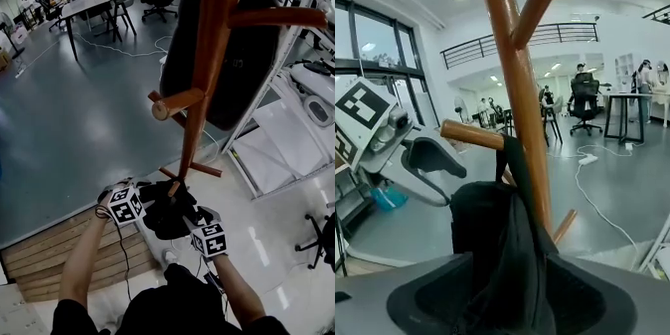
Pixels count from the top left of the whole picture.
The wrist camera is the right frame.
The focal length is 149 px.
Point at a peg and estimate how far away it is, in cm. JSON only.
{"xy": [474, 136], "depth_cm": 14.0}
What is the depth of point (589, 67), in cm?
405.6
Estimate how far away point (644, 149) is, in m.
1.661
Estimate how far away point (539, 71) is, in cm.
438.6
